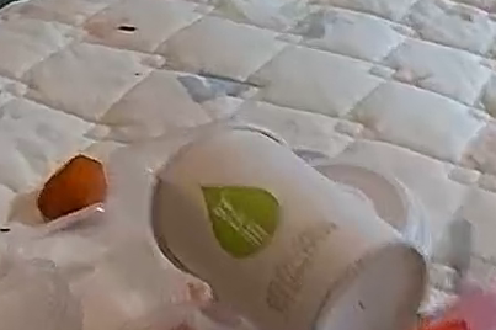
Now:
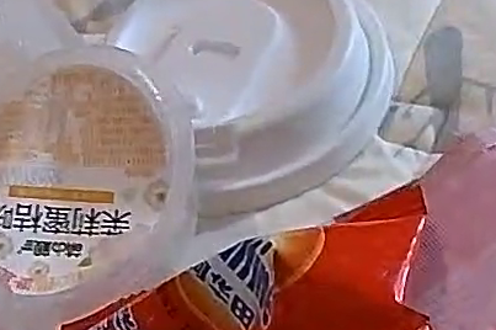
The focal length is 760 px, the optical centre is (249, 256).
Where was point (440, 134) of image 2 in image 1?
[455, 284]
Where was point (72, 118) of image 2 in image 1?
hidden
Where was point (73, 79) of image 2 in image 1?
hidden
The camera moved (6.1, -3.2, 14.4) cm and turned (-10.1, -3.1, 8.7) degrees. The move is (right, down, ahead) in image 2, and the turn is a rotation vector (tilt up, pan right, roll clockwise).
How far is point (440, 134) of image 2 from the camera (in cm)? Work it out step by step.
Match in image 1: (455, 284)
Lens distortion: too large to triangulate
Depth by eye ≈ 19.9 cm
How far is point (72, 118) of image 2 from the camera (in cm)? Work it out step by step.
Match in image 1: hidden, so can't triangulate
Depth by eye ≈ 17.5 cm
